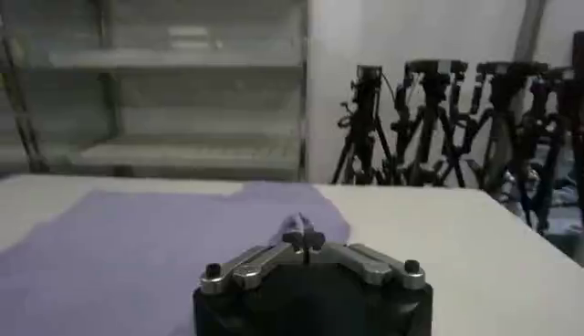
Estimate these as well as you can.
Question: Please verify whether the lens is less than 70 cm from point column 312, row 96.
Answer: no

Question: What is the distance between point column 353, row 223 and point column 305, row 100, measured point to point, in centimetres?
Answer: about 84 cm

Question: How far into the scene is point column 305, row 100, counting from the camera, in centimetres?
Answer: about 137 cm

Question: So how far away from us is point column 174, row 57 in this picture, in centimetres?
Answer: about 140 cm

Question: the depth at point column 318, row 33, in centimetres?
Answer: about 146 cm

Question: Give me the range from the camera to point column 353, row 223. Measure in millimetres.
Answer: about 647 mm

